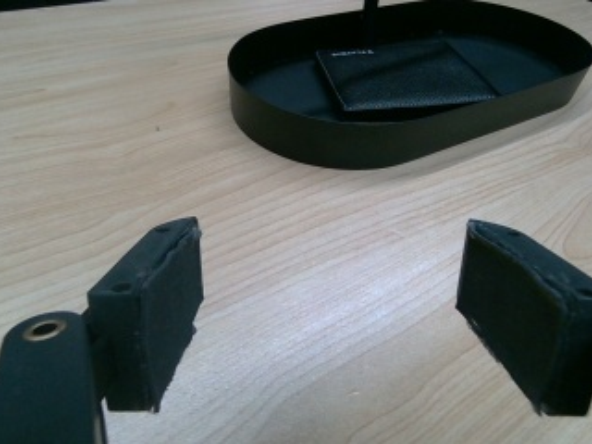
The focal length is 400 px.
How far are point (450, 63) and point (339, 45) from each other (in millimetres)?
97

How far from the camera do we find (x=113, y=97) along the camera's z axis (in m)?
0.28

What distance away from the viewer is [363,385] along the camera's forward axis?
0.481ft

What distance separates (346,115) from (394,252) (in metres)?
0.11

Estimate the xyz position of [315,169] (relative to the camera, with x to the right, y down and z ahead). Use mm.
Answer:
(11, -31, 235)

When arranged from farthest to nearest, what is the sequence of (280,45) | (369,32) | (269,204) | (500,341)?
(369,32) > (280,45) > (269,204) > (500,341)

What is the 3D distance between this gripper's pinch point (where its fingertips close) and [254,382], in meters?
0.06

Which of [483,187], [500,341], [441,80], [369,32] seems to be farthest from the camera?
[369,32]

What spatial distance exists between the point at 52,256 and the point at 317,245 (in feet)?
0.40

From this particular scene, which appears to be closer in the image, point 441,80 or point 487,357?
point 487,357

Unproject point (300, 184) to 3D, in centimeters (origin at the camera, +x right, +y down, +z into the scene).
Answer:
(0.3, -2.1, 22.6)

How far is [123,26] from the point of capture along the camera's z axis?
0.37 m

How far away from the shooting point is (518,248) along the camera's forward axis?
8.3 centimetres

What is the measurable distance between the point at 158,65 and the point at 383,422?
299 mm

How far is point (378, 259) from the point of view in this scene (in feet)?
0.62

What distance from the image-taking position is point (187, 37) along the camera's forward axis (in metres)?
0.36

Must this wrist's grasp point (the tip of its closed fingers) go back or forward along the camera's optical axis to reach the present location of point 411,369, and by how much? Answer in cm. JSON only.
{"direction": "forward", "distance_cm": 3.9}

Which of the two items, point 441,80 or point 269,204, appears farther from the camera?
point 441,80

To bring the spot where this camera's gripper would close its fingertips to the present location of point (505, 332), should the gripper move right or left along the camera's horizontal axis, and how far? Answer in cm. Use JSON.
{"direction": "right", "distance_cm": 3.4}

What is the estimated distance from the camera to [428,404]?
0.470ft

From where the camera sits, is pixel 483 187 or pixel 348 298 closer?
pixel 348 298

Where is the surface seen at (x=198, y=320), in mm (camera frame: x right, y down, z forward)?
(-39, 40, 162)

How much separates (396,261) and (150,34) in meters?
0.31

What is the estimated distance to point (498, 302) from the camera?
85mm

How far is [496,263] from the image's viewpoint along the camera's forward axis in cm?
8.5

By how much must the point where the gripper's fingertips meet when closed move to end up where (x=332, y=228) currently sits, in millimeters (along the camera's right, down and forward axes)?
(9, -4, 89)

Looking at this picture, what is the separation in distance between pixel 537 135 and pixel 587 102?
0.08 m
